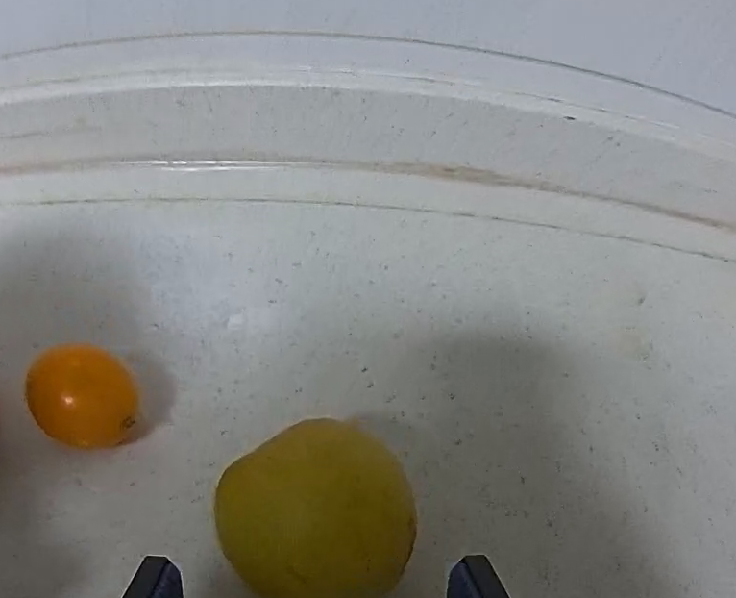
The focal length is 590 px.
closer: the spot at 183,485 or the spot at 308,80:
The spot at 183,485
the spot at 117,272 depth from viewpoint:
21.7 centimeters
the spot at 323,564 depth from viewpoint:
11.4 centimeters
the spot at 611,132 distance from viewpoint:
25.1 centimeters
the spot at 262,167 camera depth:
26.7 centimeters
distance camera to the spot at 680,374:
21.1 centimeters
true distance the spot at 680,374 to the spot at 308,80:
19.3 centimeters
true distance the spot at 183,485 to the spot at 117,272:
9.7 centimeters
